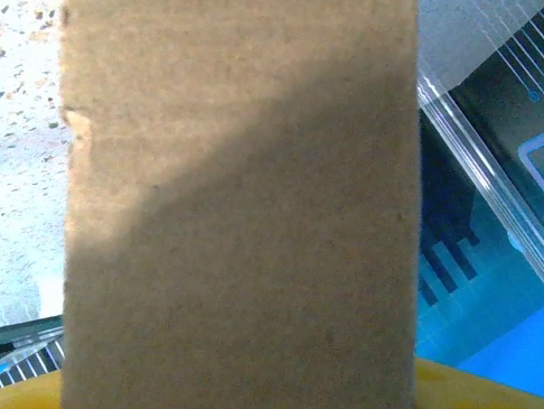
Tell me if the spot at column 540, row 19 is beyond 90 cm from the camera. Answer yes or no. no
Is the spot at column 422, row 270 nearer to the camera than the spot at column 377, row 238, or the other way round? spot at column 377, row 238
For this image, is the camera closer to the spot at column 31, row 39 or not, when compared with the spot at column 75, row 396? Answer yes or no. no
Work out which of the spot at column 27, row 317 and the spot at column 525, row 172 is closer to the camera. spot at column 27, row 317
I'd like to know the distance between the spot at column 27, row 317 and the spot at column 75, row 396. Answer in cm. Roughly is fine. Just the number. 45
